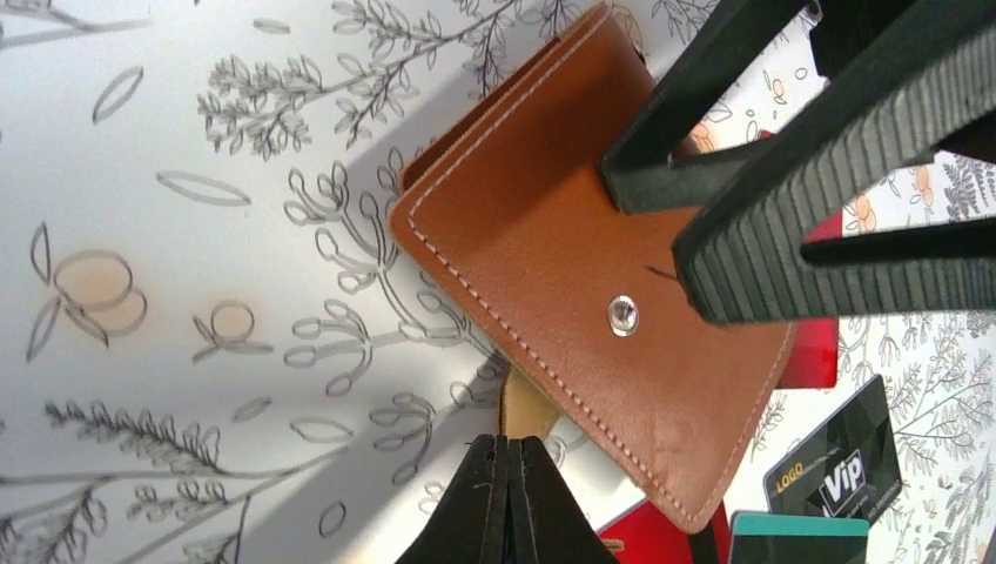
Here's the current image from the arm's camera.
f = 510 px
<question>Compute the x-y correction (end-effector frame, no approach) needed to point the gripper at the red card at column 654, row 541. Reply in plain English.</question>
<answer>Adjust 0.040 m to the right and 0.052 m down.</answer>
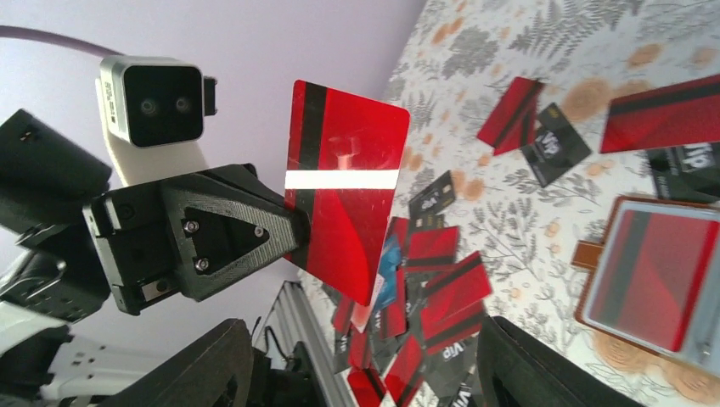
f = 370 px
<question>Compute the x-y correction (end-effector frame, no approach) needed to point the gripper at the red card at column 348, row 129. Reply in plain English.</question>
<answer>Adjust 0.008 m to the left and 0.040 m up.</answer>
